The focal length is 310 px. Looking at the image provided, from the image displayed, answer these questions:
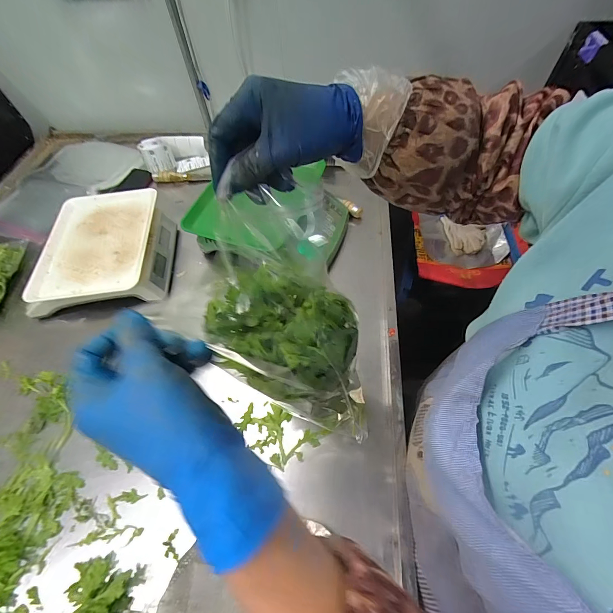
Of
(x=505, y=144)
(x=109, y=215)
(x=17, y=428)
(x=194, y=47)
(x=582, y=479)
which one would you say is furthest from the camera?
(x=194, y=47)

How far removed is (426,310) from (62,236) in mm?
990

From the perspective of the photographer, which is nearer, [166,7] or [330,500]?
[330,500]

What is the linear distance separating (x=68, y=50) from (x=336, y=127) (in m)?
1.081

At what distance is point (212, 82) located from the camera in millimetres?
800

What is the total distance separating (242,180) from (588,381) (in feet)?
0.872

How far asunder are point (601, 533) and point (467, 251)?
3.076ft

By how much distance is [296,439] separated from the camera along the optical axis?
1.605ft

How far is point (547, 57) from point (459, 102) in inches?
28.98

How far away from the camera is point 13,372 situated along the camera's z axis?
56.4 centimetres

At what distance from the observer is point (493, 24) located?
0.552m

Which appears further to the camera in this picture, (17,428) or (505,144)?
(17,428)

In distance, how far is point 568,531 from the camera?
0.159 metres

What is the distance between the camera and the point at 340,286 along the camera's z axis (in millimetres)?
625

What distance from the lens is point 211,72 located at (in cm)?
77.1

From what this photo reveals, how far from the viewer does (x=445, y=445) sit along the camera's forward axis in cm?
23.2

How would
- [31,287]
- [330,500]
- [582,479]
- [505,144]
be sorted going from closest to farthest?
[582,479], [505,144], [330,500], [31,287]

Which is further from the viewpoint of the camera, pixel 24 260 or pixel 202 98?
pixel 202 98

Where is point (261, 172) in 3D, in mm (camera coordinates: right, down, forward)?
(-34, -101, 233)

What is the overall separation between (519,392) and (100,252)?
70.7cm

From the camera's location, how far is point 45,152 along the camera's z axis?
0.964 metres

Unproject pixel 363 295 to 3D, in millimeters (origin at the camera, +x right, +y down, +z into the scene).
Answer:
(113, -22, 618)

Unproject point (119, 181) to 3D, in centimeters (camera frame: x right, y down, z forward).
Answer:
(-52.1, -34.7, 86.0)
